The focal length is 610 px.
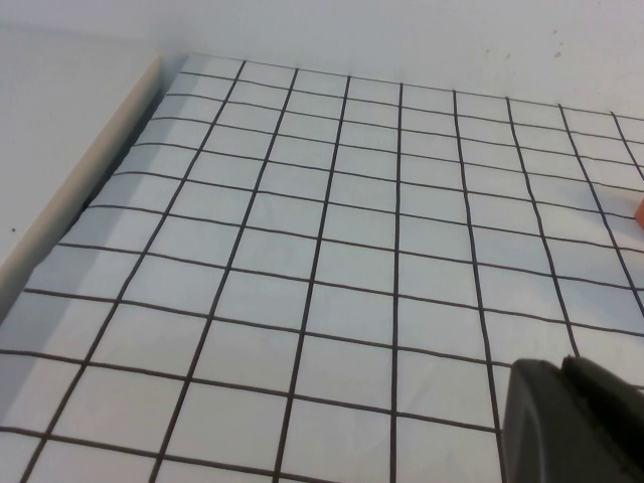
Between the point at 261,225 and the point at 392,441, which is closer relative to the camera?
the point at 392,441

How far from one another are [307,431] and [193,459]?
4.9 cm

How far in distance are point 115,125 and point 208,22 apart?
148mm

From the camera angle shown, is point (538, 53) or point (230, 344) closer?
point (230, 344)

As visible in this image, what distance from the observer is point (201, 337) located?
302 mm

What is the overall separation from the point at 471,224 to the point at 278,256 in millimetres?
135

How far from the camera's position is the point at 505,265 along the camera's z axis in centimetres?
37.6

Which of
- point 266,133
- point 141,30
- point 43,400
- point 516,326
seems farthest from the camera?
point 141,30

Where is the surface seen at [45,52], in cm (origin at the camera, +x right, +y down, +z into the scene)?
(-23.6, -16.5, 52.4)

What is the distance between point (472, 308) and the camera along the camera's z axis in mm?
342

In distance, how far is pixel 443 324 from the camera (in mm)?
329

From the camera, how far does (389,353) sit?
1.014 ft

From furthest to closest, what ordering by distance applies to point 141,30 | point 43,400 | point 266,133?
point 141,30 → point 266,133 → point 43,400

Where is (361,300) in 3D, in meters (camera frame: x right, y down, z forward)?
(0.021, 0.029, 0.336)

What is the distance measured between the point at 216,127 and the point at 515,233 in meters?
0.231

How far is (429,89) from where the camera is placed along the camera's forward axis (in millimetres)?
560

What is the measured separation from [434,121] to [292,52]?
146 millimetres

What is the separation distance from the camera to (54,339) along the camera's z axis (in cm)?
29.2

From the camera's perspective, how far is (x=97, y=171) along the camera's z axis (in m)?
0.423

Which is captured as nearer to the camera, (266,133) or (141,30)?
(266,133)

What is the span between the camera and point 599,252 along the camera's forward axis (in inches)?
15.73

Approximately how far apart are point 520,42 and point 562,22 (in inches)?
1.43

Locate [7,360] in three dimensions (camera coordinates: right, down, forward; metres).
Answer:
(-0.143, 0.051, 0.280)
